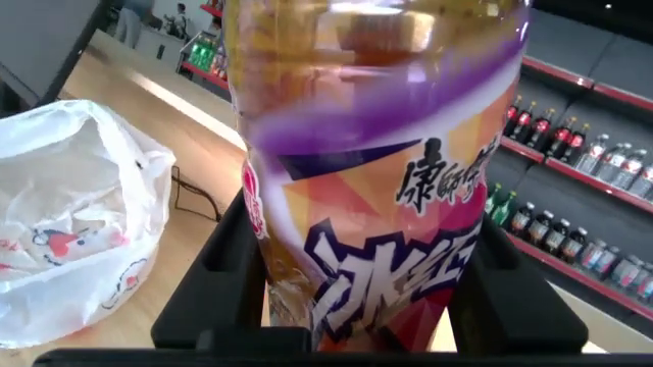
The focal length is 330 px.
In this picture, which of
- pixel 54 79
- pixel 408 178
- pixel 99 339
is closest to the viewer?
pixel 408 178

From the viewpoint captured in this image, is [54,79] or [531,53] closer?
[54,79]

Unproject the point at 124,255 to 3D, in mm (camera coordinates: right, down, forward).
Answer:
(-203, 75, 338)

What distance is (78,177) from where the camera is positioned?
0.425 metres

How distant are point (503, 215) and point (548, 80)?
0.701 metres

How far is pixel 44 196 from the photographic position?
1.309 ft

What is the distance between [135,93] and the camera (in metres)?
0.643

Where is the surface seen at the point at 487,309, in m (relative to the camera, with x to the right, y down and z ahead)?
(0.036, 0.028, 0.071)

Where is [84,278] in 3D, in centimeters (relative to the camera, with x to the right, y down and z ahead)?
(-22.8, 9.2, 31.4)

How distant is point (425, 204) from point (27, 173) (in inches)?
19.02

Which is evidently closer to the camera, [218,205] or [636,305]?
[218,205]

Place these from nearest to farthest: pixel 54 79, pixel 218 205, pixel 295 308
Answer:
pixel 295 308
pixel 54 79
pixel 218 205

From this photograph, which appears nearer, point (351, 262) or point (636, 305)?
point (351, 262)

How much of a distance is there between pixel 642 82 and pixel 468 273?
1.984 m

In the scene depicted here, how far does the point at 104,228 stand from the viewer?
0.385 meters

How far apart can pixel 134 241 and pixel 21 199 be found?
0.157 meters

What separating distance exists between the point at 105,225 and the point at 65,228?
0.130 feet

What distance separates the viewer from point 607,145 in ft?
4.800

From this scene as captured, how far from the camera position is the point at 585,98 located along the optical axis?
5.062 ft

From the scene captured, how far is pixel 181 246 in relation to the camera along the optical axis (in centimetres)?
47.7

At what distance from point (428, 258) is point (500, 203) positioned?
1.766 meters

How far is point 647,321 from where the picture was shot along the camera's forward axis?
4.640ft

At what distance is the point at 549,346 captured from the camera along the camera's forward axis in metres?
0.063
